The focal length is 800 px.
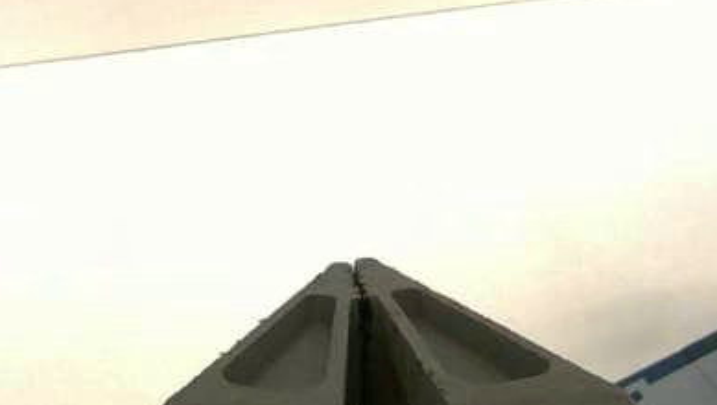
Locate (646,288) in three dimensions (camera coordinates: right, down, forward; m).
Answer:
(0.233, 0.069, 0.674)

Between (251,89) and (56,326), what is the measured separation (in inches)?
11.73

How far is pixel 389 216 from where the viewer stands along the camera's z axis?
69.9 centimetres

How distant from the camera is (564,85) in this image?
0.815m

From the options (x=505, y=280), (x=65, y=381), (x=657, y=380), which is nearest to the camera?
(x=657, y=380)

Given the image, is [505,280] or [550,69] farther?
[550,69]

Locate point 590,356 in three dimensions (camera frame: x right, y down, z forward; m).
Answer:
(0.176, 0.117, 0.632)

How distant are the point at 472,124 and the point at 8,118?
1.456 ft

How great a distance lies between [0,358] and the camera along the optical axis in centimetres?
59.3

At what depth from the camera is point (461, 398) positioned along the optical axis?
0.087 m

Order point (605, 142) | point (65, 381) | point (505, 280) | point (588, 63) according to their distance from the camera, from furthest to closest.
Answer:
point (588, 63) → point (605, 142) → point (505, 280) → point (65, 381)

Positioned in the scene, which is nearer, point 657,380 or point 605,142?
point 657,380

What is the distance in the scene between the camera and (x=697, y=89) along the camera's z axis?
82.3 centimetres

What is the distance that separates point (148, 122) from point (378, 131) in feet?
0.718

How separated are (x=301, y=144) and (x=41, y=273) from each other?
0.839 ft

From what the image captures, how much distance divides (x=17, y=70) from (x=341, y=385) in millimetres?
779

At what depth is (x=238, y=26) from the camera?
81.2 centimetres

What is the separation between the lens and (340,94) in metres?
0.784

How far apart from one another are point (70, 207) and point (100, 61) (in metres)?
0.185

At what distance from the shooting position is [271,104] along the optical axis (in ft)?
2.528

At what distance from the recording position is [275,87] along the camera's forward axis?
785 mm

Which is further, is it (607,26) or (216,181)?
(607,26)

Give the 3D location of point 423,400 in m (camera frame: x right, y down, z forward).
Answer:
(0.007, 0.023, 0.095)
